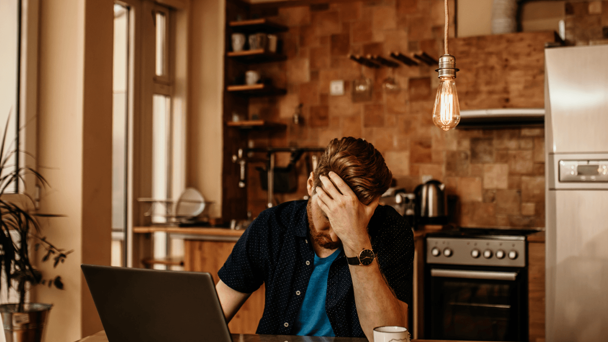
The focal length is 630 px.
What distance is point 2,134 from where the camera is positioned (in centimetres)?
314

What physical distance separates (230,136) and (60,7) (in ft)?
5.09

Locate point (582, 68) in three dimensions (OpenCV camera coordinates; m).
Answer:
(1.36, -0.50, 2.99)

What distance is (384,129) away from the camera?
4.23 m

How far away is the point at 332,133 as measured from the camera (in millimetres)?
4374

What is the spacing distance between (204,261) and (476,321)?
1580 mm

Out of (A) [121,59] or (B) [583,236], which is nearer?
(B) [583,236]

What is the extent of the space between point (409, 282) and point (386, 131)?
2.53m

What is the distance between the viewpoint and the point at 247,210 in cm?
466

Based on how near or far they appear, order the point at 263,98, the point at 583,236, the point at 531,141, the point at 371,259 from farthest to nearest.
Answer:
the point at 263,98 → the point at 531,141 → the point at 583,236 → the point at 371,259

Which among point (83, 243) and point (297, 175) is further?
point (297, 175)

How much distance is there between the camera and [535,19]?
12.6ft

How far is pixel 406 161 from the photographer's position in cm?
415

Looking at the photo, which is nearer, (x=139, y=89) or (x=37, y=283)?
(x=37, y=283)

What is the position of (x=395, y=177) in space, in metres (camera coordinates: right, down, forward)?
(0.61, 0.05, 4.17)

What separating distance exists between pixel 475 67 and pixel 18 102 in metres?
2.49

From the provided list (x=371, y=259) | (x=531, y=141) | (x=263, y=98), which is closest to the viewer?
(x=371, y=259)

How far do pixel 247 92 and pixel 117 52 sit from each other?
37.2 inches

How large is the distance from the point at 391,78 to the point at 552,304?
6.01 feet

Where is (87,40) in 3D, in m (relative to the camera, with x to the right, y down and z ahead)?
(-1.08, -0.65, 3.20)

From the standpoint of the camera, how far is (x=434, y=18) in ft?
13.4

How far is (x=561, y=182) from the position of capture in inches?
119

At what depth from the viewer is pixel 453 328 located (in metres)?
3.40
